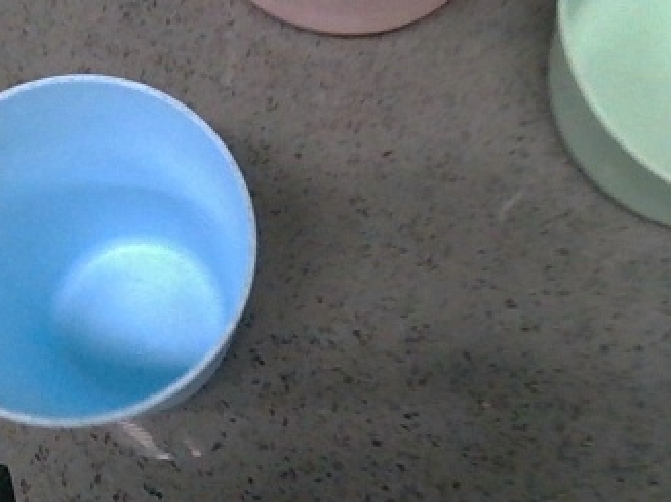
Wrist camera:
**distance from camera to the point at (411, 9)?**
About 10.1 inches

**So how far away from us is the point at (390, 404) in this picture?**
About 9.4 inches

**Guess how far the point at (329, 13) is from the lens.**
About 10.0 inches

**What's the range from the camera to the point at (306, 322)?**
About 9.7 inches

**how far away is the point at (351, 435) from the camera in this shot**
About 9.3 inches

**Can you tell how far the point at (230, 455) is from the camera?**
About 9.1 inches

